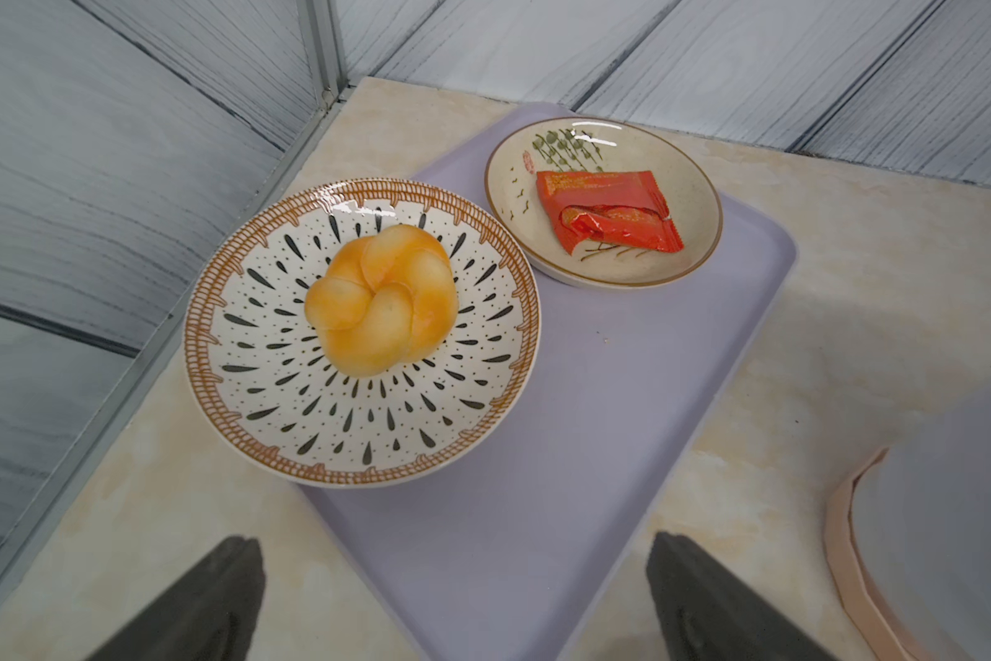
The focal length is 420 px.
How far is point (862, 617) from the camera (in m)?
0.19
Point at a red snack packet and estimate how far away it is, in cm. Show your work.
Location: (608, 207)
Edge pixels: (547, 212), (667, 210)
Span in pixels = sqrt((667 - 547)^2 + (212 - 210)^2) = 120 px
True span: about 9.7 cm
Depth = focal length * true span / span in pixels = 420 * 9.7 / 120 = 33.9 cm
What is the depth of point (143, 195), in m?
0.28
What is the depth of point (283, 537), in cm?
21.5
